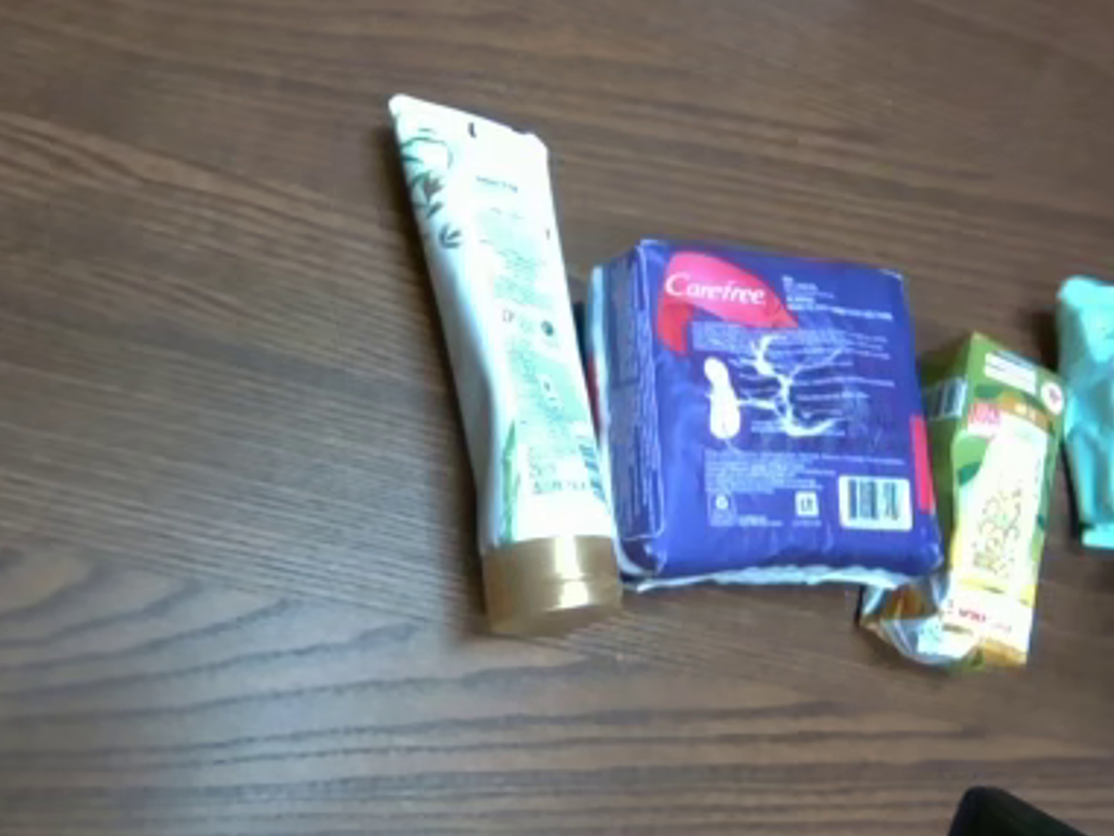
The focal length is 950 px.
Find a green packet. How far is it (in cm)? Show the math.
Location: (954, 618)
Edges: (938, 665), (992, 342)
Apparent span = sqrt((992 - 938)^2 + (665 - 342)^2) = 327 px
Physical span: about 14.0 cm
Distance = focal length * physical span / apparent span = 950 * 14.0 / 327 = 40.7 cm
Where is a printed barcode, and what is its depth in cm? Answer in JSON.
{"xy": [875, 498], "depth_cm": 35.0}
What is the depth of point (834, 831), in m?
0.376
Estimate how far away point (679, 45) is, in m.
0.453
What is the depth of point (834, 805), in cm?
37.8
